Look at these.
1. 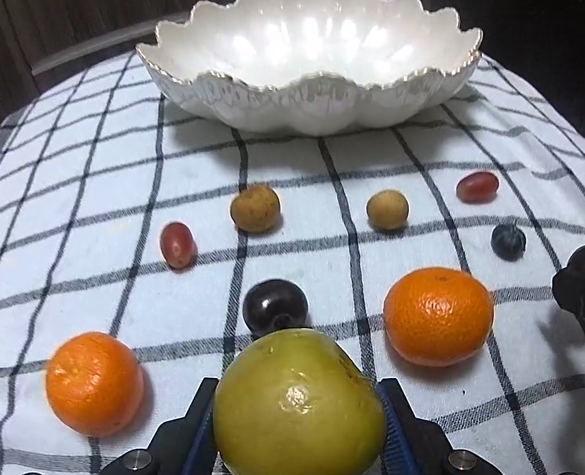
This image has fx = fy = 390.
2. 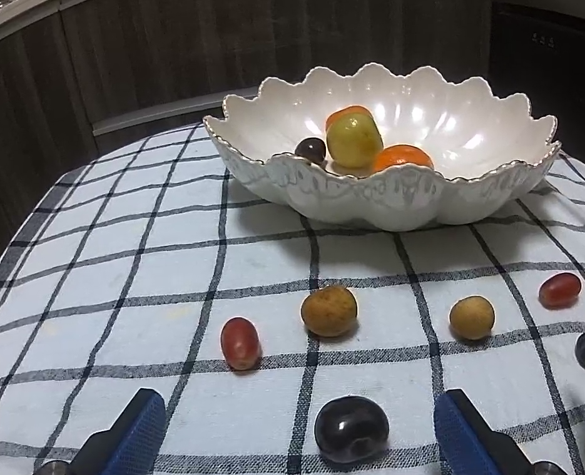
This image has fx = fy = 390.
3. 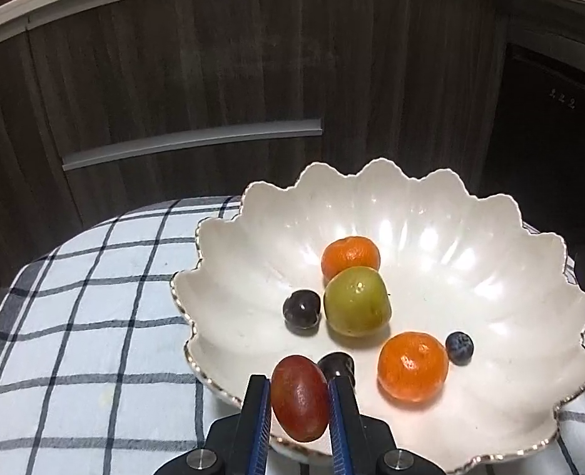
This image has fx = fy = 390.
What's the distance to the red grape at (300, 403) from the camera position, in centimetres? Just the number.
10.7
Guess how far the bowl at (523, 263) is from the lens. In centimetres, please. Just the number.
26.9
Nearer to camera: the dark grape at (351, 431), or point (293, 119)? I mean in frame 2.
dark grape at (351, 431)
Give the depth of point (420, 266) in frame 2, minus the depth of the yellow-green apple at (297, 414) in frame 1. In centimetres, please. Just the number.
14.8
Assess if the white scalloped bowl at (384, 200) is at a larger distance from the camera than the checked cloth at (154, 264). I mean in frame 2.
no
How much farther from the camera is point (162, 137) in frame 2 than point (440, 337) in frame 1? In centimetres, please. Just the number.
33.7
